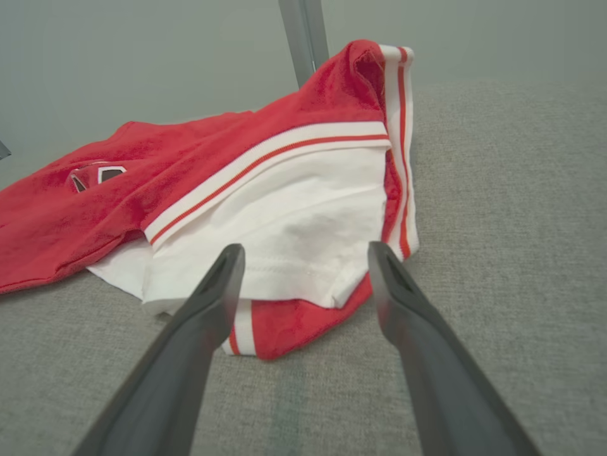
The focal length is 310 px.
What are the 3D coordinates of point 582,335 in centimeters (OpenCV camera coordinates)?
(10.5, 4.1, 11.8)

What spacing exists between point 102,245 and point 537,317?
0.229 meters

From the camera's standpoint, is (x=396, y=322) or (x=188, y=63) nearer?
(x=396, y=322)

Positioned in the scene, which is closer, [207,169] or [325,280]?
[325,280]

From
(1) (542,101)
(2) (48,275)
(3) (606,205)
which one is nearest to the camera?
(3) (606,205)

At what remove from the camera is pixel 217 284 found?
8.8 cm

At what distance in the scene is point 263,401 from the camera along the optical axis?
0.124m

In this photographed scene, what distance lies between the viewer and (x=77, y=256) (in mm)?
191

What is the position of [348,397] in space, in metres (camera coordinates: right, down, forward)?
(0.017, 0.065, 0.120)

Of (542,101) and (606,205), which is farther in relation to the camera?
(542,101)

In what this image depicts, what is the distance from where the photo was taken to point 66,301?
0.611 ft

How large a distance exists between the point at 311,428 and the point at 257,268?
65 mm

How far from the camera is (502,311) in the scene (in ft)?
0.425

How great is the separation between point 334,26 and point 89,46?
1.732ft

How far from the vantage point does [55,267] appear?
0.194m

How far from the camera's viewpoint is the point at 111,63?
67.1 cm

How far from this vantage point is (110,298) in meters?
0.179

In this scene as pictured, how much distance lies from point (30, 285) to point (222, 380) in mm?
158

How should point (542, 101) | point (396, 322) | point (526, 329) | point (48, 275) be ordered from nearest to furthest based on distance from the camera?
point (396, 322) < point (526, 329) < point (48, 275) < point (542, 101)

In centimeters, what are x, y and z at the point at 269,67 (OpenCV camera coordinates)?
(-7.0, -32.4, 62.9)

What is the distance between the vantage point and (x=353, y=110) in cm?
19.1

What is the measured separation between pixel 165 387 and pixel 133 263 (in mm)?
149

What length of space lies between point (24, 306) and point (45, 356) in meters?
0.053
